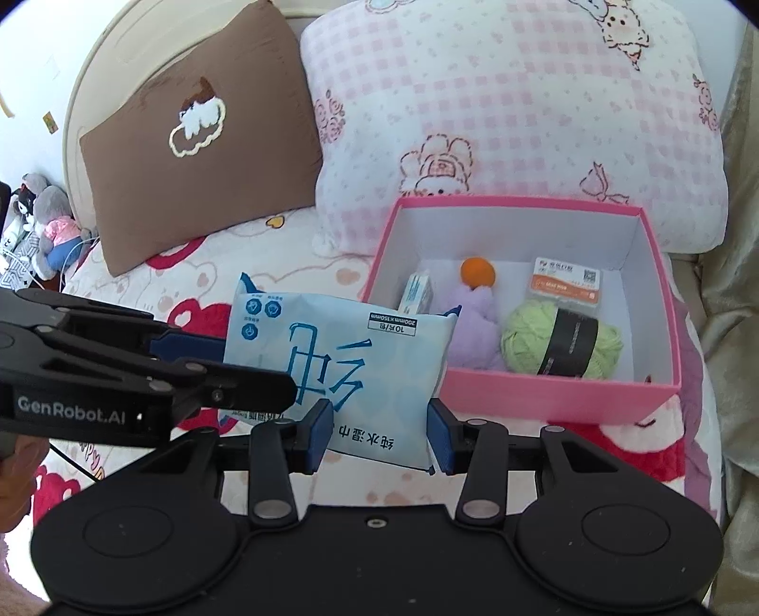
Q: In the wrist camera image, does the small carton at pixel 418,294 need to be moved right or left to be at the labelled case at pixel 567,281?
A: Right
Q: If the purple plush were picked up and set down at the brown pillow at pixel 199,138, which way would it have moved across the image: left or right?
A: Left
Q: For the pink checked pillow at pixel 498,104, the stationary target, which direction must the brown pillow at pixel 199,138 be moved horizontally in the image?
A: Right
